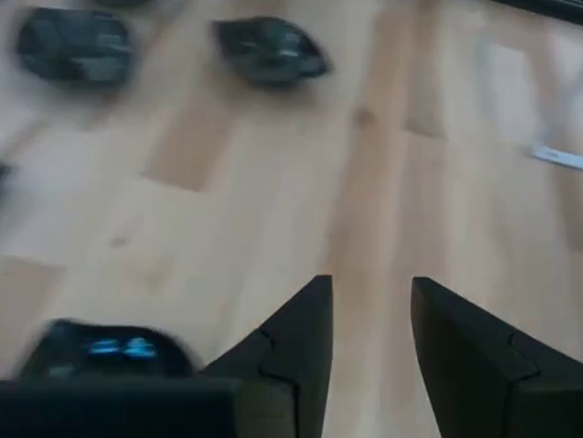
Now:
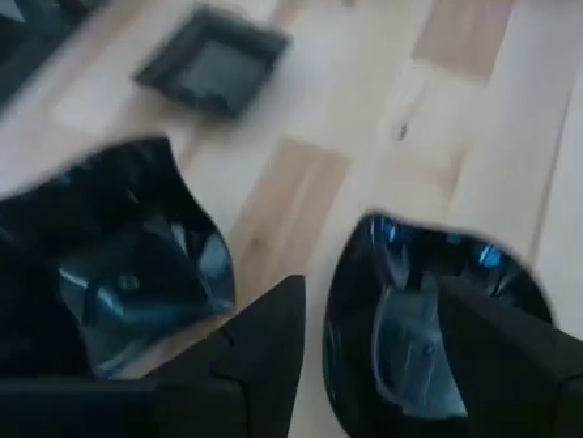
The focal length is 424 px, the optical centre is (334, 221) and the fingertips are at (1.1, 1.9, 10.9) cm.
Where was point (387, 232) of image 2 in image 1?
[72, 336]
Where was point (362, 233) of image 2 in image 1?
[47, 340]
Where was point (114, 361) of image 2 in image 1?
out of view
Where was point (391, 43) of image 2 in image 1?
[121, 164]
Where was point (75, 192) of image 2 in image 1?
out of view
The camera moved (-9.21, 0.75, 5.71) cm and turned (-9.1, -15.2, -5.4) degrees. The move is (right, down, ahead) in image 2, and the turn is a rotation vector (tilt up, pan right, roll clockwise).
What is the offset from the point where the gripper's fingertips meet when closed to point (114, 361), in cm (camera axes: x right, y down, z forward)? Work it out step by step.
Match in image 1: out of view, so can't triangulate
Depth by eye: about 14.7 cm
Right of the camera = (x - centre x) * depth / focal length = (114 - 334) * 14.7 / 424 = -7.6 cm
Down from the camera = (y - centre y) * depth / focal length = (361 - 221) * 14.7 / 424 = 4.9 cm
From the fingertips = (right, down, depth) - fingertips = (-7.6, 4.9, 14.7) - (1.1, 1.9, 10.9) = (-8.7, 3.0, 3.8) cm
Is that point where the fingertips would close? no
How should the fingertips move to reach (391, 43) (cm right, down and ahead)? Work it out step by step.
Match in image 1: (121, 164)
Lens distortion: small
Without the rotation = (121, 164) rotated by (9.1, 15.2, 5.4) degrees = (252, 88)
Disparity in x = 252 - 391 = -139 px
Pixels from centre = 252 - 334 = -82 px
Depth = (focal length * move right - pixels from centre * move ahead) / disparity = (424 * (-9.21) - (-82) * 5.71) / (-139) = (-3905.04 - (-468.22)) / (-139) = -3436.82 / (-139) = 24.7 cm
Right of the camera = (x - centre x) * depth / focal length = (391 - 334) * 24.7 / 424 = 3.3 cm
Down from the camera = (y - centre y) * depth / focal length = (43 - 221) * 24.7 / 424 = -10.4 cm
From the fingertips = (right, down, depth) - fingertips = (3.3, -10.4, 24.7) - (1.1, 1.9, 10.9) = (2.2, -12.3, 13.8) cm
Is that point where the fingertips would close? no
